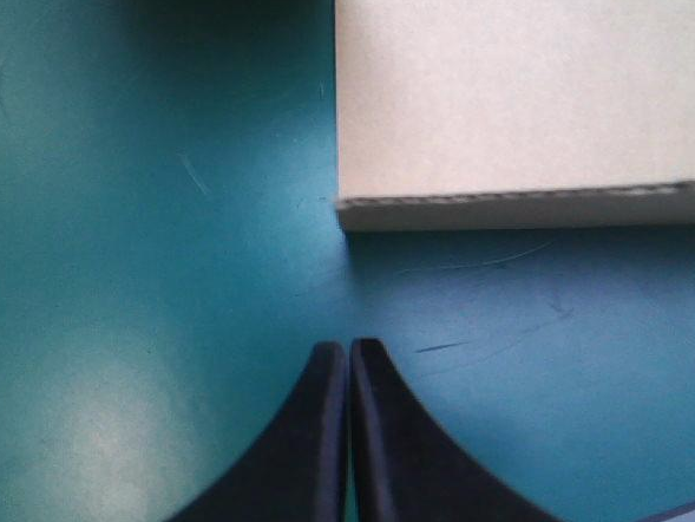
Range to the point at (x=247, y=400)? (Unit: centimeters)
19.2 cm
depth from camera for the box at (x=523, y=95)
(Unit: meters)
0.184 m
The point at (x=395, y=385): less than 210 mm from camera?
yes
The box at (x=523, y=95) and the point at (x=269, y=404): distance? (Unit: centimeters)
12.8 cm
